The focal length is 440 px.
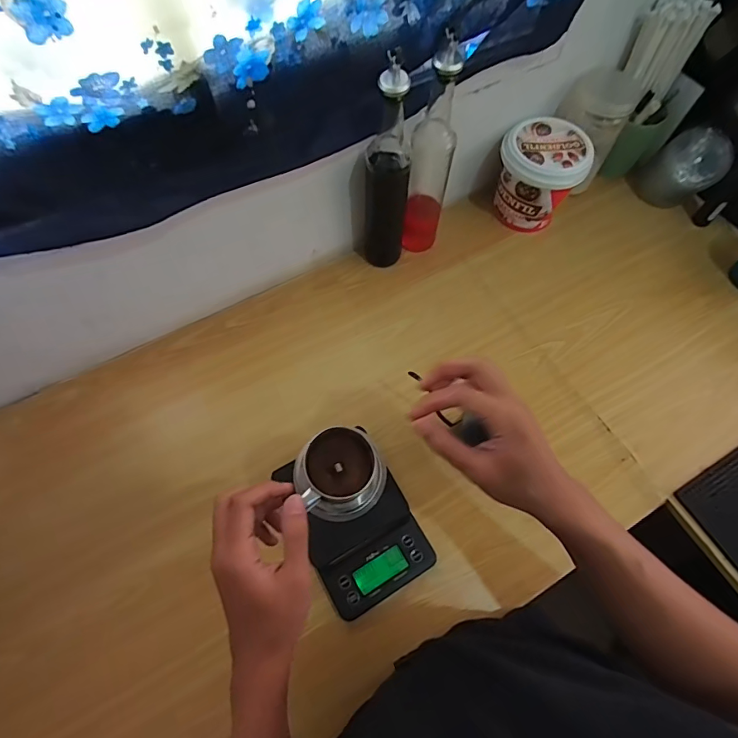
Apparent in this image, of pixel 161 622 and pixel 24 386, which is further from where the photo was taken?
pixel 24 386

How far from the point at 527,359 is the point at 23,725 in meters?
0.732

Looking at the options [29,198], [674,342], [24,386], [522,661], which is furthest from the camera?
[674,342]

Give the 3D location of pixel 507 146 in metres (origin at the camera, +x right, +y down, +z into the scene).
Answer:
(0.207, -0.332, 0.659)

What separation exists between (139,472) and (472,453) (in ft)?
1.466

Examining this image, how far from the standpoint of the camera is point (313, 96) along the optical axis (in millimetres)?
487

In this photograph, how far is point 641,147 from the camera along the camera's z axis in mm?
745

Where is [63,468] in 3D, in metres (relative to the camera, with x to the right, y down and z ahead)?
(-0.391, 0.128, 0.565)

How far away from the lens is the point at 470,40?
19.41 inches

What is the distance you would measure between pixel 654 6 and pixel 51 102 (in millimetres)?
765

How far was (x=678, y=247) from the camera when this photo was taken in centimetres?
70.8

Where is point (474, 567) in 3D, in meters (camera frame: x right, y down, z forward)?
(0.127, 0.238, 0.530)

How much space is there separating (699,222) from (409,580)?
759 mm

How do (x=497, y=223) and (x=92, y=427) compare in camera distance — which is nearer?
(x=92, y=427)

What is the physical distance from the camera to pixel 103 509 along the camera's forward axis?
55.4 centimetres

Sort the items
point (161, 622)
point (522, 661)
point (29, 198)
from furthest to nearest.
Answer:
point (161, 622)
point (29, 198)
point (522, 661)

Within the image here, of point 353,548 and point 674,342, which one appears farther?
point 674,342

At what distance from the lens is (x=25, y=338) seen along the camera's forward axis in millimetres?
539

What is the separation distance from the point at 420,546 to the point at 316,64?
1.811ft

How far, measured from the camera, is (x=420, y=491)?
555 mm

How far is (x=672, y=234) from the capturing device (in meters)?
0.717

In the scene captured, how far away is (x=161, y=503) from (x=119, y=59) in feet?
1.555

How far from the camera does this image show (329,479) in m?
0.406
